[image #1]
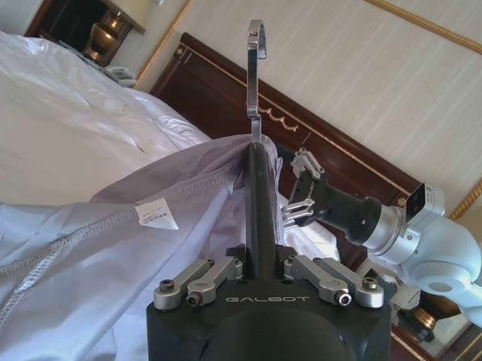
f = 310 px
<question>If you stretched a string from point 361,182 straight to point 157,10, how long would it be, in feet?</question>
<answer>approx. 6.9 feet</answer>
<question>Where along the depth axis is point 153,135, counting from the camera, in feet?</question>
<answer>approx. 3.6 feet</answer>
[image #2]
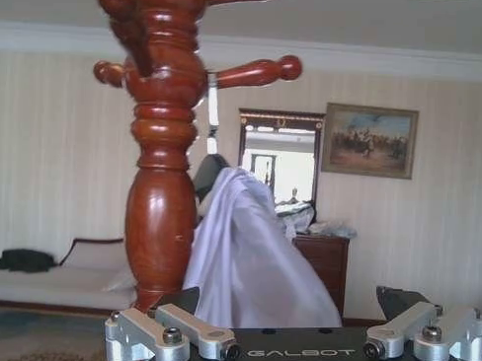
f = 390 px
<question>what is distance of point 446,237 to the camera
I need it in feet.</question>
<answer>approx. 11.1 feet</answer>
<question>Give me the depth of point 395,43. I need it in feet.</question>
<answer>approx. 10.9 feet</answer>
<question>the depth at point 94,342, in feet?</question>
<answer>approx. 9.4 feet</answer>
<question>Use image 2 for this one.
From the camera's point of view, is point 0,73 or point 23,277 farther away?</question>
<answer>point 0,73</answer>
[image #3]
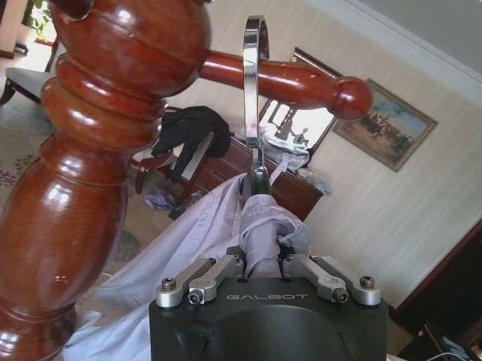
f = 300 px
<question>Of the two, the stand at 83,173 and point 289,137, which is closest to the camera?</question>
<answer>the stand at 83,173</answer>
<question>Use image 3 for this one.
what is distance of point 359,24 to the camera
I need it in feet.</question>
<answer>approx. 9.4 feet</answer>
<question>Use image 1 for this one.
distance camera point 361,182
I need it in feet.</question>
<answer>approx. 5.8 feet</answer>
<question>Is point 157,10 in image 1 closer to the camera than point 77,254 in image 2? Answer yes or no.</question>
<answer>yes</answer>
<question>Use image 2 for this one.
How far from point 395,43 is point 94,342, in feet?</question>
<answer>approx. 11.2 feet</answer>
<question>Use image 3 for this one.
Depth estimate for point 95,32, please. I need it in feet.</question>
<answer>approx. 0.5 feet</answer>
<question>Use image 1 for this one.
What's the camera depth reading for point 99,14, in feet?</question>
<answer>approx. 10.2 feet</answer>
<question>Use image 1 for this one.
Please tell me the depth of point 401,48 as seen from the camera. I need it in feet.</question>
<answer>approx. 6.0 feet</answer>
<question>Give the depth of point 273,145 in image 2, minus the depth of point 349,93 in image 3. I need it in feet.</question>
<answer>10.8 feet</answer>
